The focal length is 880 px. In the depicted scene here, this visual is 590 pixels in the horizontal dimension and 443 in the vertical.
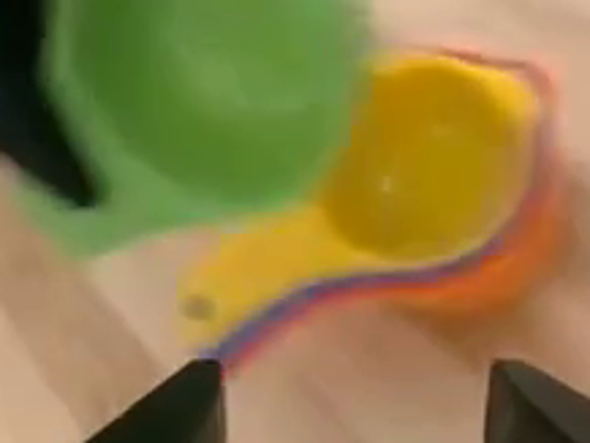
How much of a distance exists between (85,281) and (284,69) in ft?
0.739

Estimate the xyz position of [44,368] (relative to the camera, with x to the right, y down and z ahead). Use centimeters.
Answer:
(-11.3, 6.7, 39.4)

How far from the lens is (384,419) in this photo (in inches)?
12.53

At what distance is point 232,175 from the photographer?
0.205 metres

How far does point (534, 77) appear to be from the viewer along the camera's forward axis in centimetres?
33.7

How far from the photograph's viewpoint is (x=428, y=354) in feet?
1.047

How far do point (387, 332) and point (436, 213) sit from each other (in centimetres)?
4.8

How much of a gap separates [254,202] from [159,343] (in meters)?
0.185

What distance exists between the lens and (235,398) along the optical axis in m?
0.348

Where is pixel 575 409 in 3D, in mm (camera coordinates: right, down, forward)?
(29, 19, 91)

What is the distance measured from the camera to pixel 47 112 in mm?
203

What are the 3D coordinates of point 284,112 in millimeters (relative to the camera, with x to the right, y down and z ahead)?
(-3, -25, 205)

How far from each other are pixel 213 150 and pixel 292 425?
0.157 meters

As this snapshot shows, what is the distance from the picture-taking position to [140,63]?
0.688 feet

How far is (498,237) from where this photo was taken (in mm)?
280

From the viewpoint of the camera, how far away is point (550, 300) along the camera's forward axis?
0.307 meters
